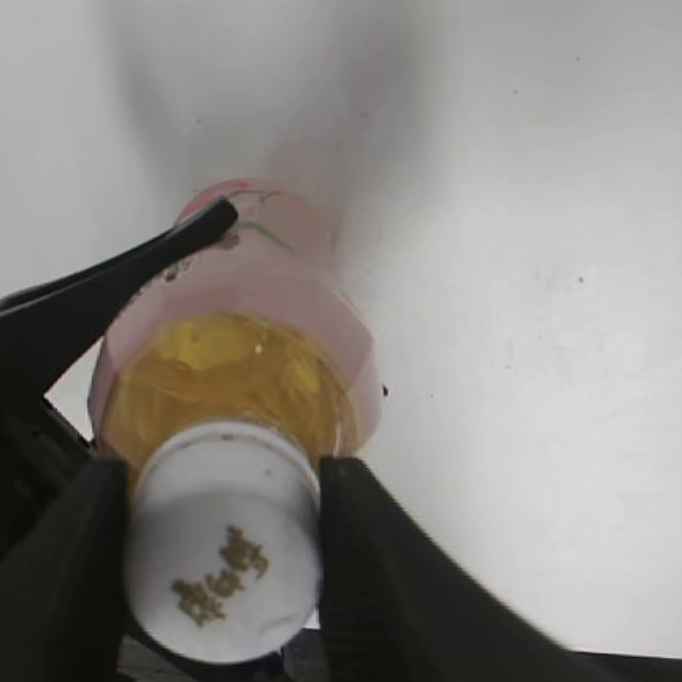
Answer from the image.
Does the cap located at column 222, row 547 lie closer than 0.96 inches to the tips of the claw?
Yes

